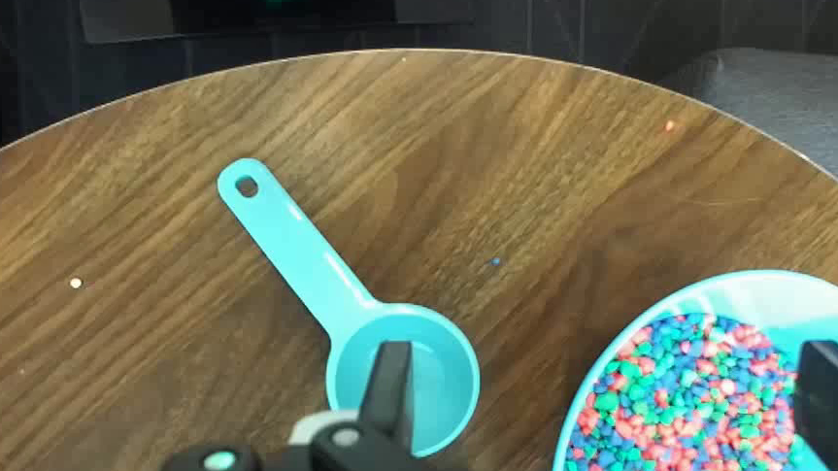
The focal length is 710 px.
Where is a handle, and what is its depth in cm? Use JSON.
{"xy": [306, 260], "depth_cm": 30.3}
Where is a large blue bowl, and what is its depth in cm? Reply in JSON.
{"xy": [785, 301], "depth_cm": 30.6}
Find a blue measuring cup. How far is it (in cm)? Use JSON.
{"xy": [362, 320], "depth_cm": 30.3}
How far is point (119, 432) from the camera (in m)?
0.301
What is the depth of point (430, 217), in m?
0.323
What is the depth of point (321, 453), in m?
0.111
